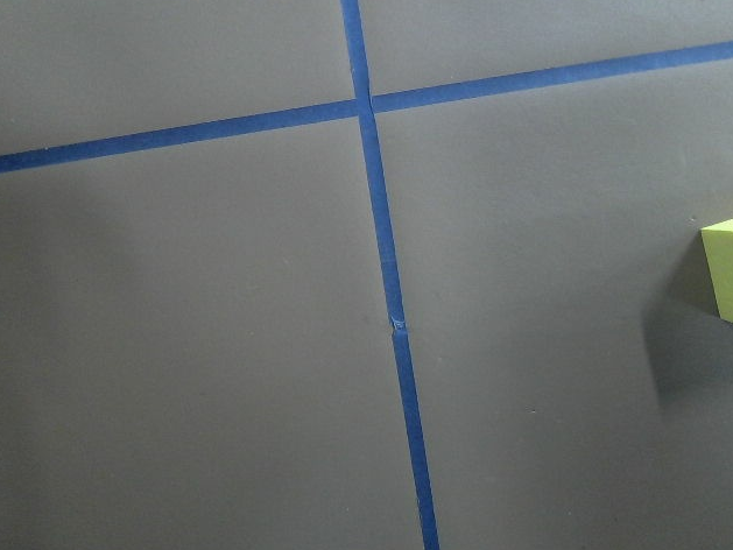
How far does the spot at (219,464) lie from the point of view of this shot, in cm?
34.0 cm
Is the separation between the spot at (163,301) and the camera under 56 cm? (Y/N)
Y
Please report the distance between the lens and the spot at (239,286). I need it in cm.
32.8 cm
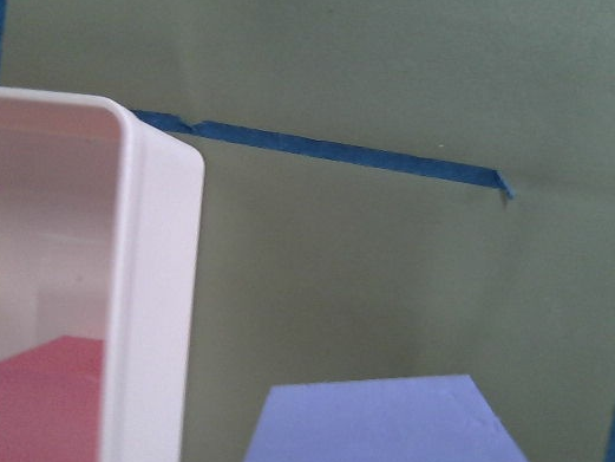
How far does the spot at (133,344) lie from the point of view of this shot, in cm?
24.3 cm
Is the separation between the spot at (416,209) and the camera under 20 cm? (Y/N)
N
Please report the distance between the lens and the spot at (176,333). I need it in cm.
30.3 cm
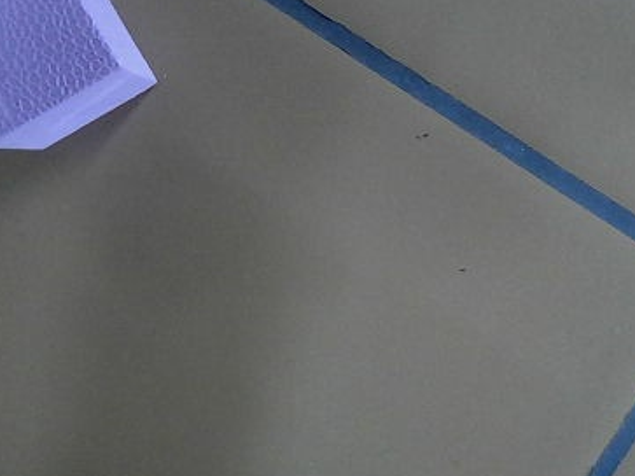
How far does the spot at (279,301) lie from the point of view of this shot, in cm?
37.5 cm
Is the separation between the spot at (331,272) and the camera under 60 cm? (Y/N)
Y
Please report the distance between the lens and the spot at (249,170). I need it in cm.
36.9 cm
